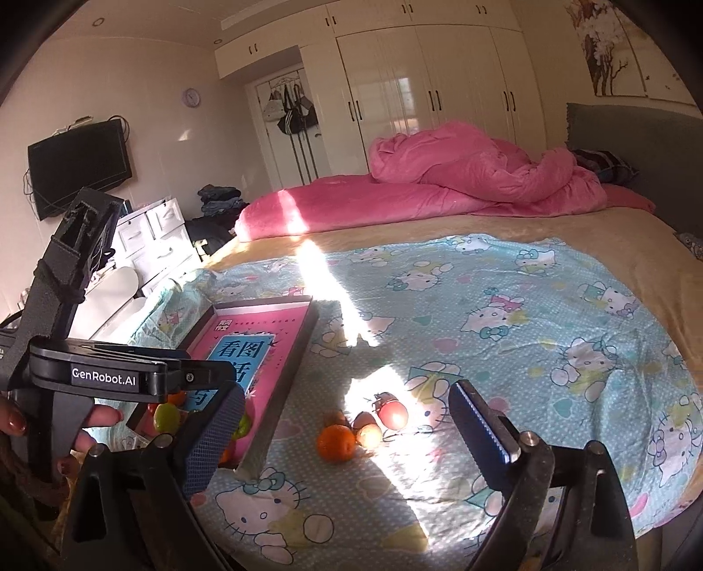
Of point <478, 402> and point <161, 471>, the one sitting further away is point <478, 402>.
Of point <344, 266> and point <469, 456>, the one sitting further away is point <344, 266>.
Of point <302, 248> and point <322, 424>, the one sitting further away is point <302, 248>.
Point <373, 88> appears at a camera distance of 197.4 cm.
A straight line from point <161, 471> to point <344, 266> would be 56.2 cm long.
As the crow flies, point <322, 424> to point <373, 88> is 283.7 cm.
